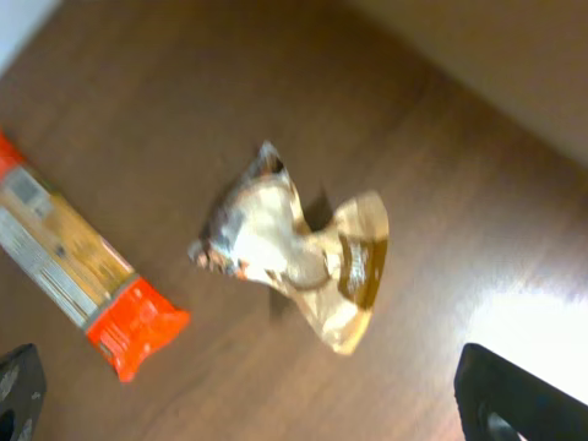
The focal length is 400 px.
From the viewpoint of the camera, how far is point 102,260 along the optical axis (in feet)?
1.316

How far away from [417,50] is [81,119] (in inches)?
15.38

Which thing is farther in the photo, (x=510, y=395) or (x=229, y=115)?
(x=229, y=115)

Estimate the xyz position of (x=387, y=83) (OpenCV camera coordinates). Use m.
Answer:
(0.102, -0.151, 0.450)

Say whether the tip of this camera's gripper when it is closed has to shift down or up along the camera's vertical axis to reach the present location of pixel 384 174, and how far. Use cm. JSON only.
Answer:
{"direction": "up", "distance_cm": 8.4}

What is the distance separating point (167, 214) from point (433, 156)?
29.7 cm

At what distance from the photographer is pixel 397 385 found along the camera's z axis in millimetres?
421

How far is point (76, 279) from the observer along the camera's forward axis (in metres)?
0.396

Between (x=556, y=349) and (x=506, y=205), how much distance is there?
0.153m

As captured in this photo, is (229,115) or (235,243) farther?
(229,115)

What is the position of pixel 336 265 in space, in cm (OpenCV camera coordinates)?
(3.6, 3.9, 35.7)

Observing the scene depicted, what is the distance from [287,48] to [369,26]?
9.5cm

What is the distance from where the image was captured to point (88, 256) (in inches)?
15.74

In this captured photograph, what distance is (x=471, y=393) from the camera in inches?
3.69

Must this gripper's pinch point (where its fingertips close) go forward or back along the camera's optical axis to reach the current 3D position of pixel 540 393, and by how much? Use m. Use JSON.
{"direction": "back", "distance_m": 0.020}

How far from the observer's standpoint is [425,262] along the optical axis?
0.433 metres

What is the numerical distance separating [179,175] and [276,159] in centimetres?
11.1

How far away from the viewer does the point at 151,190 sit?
0.436 metres

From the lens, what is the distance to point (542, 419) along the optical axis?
0.073m

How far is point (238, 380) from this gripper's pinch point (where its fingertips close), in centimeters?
35.5

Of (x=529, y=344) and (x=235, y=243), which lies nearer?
(x=235, y=243)

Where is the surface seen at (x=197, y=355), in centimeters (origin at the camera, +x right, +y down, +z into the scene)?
(-10.4, 14.6, 42.0)

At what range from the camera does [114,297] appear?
0.395m

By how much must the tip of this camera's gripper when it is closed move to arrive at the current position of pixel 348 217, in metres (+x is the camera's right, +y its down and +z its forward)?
(0.063, -0.038, 0.307)

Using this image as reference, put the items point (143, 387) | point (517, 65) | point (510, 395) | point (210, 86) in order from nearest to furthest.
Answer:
point (510, 395), point (517, 65), point (143, 387), point (210, 86)

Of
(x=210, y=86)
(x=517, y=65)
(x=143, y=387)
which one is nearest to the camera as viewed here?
(x=517, y=65)

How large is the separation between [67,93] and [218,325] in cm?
32.4
